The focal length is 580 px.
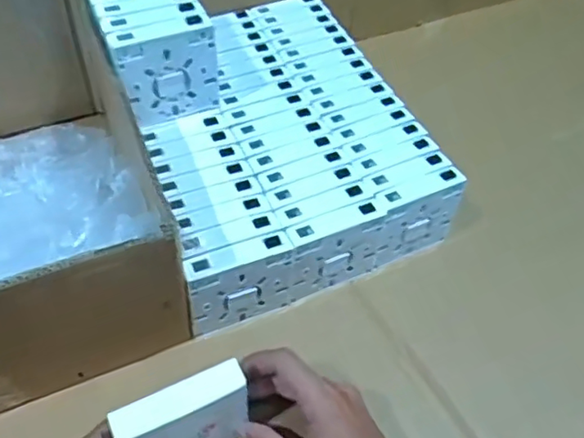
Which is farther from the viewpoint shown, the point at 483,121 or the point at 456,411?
the point at 483,121

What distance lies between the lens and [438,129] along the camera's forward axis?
3.546 ft

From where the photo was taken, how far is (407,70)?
3.375 feet

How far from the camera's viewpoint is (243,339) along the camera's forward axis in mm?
473

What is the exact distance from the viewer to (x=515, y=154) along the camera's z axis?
103.8cm

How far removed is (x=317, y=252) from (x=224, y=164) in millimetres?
113

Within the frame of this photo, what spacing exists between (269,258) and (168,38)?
0.199 m

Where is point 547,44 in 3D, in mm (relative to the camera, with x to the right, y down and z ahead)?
(384, -262, 871)

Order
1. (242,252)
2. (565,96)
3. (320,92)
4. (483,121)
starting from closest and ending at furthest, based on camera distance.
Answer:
(242,252) → (320,92) → (565,96) → (483,121)

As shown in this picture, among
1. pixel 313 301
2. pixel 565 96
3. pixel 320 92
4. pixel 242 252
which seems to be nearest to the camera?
pixel 242 252

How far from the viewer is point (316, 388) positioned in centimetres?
38.6

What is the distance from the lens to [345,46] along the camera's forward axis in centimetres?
62.4

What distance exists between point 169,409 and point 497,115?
2.730 ft

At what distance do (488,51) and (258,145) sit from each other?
0.578 m

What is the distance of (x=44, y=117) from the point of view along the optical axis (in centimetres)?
62.7

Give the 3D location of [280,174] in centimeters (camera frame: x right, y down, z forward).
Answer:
(-1.0, -3.8, 49.9)

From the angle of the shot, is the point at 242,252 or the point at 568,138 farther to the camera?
the point at 568,138

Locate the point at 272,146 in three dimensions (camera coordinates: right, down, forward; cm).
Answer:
(-1.7, -6.5, 52.2)

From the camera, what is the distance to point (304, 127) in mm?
542

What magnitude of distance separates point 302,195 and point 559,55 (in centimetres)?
59.6

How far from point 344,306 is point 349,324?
0.065 feet

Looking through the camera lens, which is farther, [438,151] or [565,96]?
[565,96]

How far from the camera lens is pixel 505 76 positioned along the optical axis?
3.101ft
